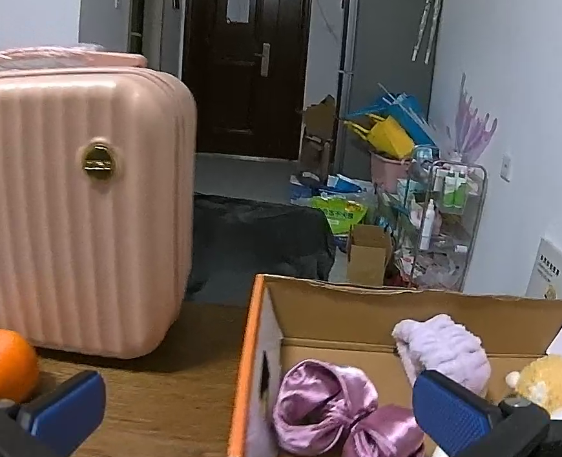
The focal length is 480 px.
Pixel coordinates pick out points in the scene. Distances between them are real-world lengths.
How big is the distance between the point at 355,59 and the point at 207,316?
8.475 ft

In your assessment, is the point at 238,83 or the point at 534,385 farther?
the point at 238,83

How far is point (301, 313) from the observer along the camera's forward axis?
1.435 ft

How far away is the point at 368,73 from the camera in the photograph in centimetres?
279.1

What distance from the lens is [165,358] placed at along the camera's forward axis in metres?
0.408

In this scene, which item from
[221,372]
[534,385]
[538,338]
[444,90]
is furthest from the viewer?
[444,90]

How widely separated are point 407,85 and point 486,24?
0.901 m

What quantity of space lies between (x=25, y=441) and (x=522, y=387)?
385 mm

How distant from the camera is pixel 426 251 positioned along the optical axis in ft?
6.678

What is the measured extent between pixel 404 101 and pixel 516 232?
1.093 metres

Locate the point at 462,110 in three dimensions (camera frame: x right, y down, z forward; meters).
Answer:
(0.901, -0.590, 2.242)

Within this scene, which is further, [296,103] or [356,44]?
[296,103]

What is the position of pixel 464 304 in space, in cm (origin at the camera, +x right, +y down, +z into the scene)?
(17.4, 6.9, 42.9)

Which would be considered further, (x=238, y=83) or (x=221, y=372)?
(x=238, y=83)

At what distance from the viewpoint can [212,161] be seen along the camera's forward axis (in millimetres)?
4572

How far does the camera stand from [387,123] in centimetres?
253.2

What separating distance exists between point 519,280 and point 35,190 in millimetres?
1570

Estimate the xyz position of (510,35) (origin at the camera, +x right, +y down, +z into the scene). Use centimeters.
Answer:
(92.1, -78.1, 167.3)

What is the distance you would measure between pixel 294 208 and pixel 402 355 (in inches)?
31.46

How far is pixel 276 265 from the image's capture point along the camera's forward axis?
116.9 centimetres

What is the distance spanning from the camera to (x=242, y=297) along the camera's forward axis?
1163 millimetres

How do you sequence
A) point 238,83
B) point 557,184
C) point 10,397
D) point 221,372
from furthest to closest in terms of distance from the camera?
point 238,83
point 557,184
point 221,372
point 10,397

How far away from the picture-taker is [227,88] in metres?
4.569
